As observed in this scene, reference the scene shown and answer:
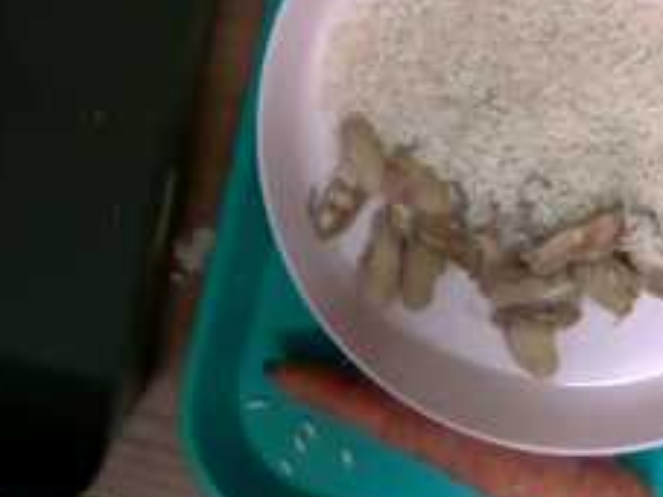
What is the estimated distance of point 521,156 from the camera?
10.75 inches

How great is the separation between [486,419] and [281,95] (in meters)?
0.11

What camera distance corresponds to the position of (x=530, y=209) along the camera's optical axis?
10.79 inches

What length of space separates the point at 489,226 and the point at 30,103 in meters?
0.14

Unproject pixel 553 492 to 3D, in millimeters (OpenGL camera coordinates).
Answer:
(68, -75, -285)

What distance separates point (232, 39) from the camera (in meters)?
0.30

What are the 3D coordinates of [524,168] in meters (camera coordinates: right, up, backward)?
(0.056, 0.023, -0.273)

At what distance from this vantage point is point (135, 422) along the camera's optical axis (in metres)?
0.34

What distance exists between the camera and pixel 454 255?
0.934 feet

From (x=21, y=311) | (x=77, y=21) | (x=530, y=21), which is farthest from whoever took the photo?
(x=21, y=311)

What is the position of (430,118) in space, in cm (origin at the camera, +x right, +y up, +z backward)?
(2.9, 3.8, -27.8)

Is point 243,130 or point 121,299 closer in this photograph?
point 243,130

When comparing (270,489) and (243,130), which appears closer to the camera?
(243,130)

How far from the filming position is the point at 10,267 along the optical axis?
0.33m

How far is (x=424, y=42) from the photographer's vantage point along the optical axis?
27.5 centimetres

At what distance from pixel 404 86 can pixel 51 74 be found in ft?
0.35

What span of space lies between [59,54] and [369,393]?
13.8cm

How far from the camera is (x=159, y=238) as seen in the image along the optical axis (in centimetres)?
30.5

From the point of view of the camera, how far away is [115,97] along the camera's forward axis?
306mm

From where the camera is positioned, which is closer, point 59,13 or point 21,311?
point 59,13

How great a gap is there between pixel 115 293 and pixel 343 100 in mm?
97

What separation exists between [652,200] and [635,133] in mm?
21

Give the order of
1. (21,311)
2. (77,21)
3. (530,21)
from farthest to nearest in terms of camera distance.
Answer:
(21,311)
(77,21)
(530,21)
